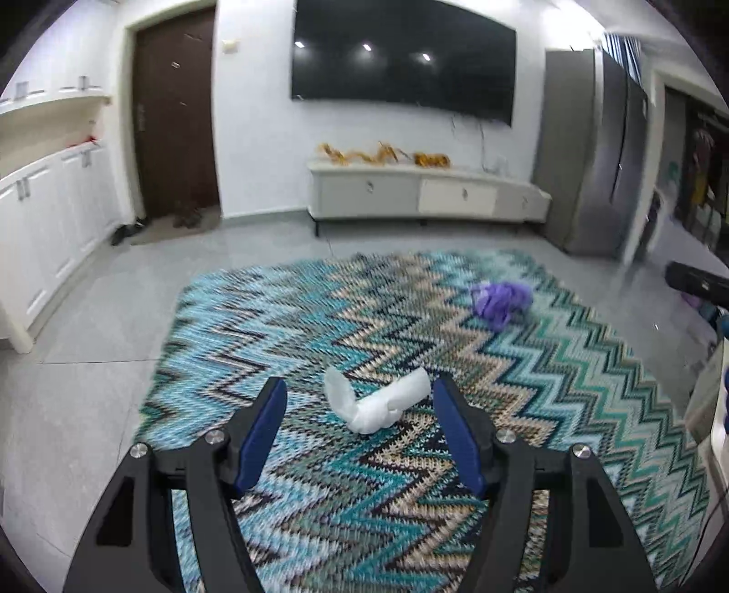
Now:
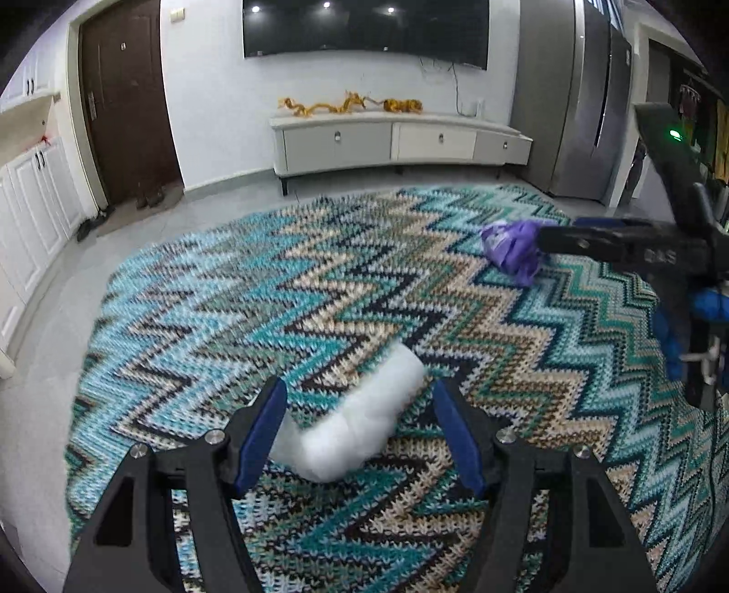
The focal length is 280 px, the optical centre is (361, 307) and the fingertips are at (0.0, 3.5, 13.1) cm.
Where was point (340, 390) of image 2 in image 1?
[365, 380]
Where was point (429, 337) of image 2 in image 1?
[422, 356]
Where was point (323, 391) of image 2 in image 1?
[354, 379]
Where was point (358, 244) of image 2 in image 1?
[382, 293]
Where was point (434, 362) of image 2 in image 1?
[430, 370]
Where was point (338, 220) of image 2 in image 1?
[369, 273]
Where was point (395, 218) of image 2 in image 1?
[410, 276]
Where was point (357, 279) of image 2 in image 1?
[380, 317]
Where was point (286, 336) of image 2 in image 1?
[332, 346]
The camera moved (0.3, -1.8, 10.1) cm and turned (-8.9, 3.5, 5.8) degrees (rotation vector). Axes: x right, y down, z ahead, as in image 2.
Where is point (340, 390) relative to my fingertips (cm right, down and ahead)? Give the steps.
Same point in image 1: (365, 380)
Lens distortion: small
With the camera's turn undone = (365, 380) rotated by (8.9, -3.5, -5.8) degrees = (353, 335)
Disparity in y = 335 - 390 = -55 px
Pixels from centre = 335 - 307 = 28 px
Depth = (focal length * move down - pixels from centre * move ahead) / disparity = (280 * (-1.8) - 28 * 10.1) / (-55) = (-504 - 282.8) / (-55) = -786.8 / (-55) = 14.3 cm
Right of the camera ≈ -1.1 cm
Down from the camera ≈ 4.4 cm
From the fingertips = (right, down, depth) - fingertips = (-1.1, 4.4, 14.3) - (0.0, 3.5, 13.1) = (-1.1, 0.9, 1.2) cm
Between the fingers? maybe
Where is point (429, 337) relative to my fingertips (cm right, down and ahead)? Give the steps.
Same point in image 1: (422, 356)
Lens distortion: small
With the camera's turn undone = (422, 356) rotated by (8.9, -3.5, -5.8) degrees = (406, 306)
Disparity in y = 306 - 337 = -31 px
Pixels from centre = 306 - 307 = -1 px
Depth = (focal length * move down - pixels from centre * move ahead) / disparity = (280 * (-1.8) - (-1) * 10.1) / (-31) = (-504 - (-10.1)) / (-31) = -493.9 / (-31) = 15.9 cm
Right of the camera = (x - centre x) * depth / focal length = (429 - 361) * 15.9 / 280 = 3.9 cm
Down from the camera = (y - centre y) * depth / focal length = (337 - 307) * 15.9 / 280 = 1.7 cm
From the fingertips = (right, down, depth) - fingertips = (3.9, 1.7, 15.9) - (0.0, 3.5, 13.1) = (3.9, -1.8, 2.8) cm
Between the fingers? no
